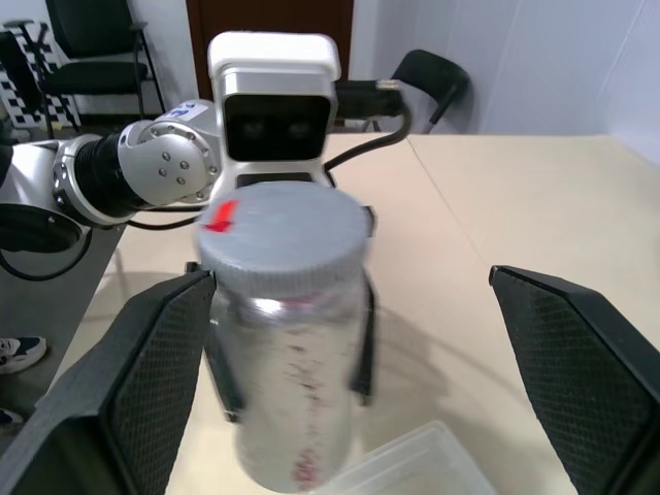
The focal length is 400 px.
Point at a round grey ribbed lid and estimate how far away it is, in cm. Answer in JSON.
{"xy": [275, 239], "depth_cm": 10.6}
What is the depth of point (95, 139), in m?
0.29
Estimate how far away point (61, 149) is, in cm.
27.9
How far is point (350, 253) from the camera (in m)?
0.10
